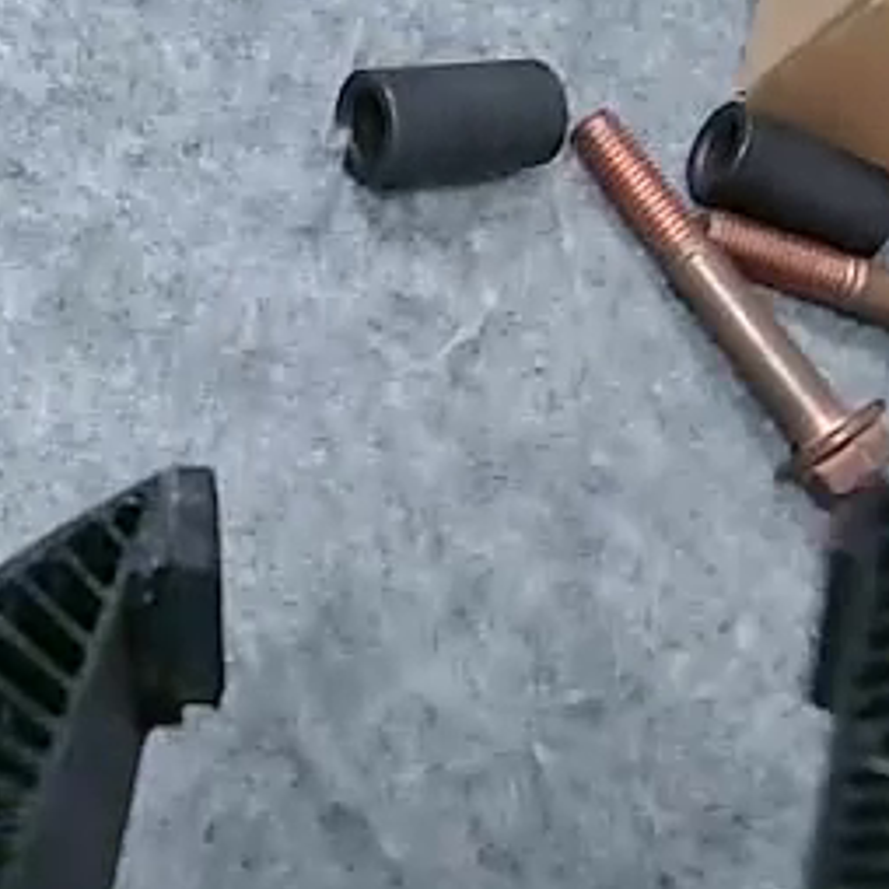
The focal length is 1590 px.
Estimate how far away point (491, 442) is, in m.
0.251
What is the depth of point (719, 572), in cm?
25.2
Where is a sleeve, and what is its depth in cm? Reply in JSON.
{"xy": [456, 117], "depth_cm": 25.9}
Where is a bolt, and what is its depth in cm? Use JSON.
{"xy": [729, 309], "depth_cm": 26.6}
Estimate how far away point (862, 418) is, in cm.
25.7
